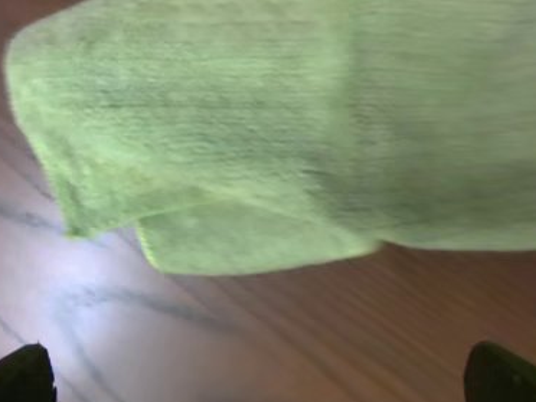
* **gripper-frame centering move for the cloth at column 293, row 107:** Right by 1.8 centimeters / up by 2.3 centimeters.
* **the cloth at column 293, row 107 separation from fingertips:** 15.2 centimeters.
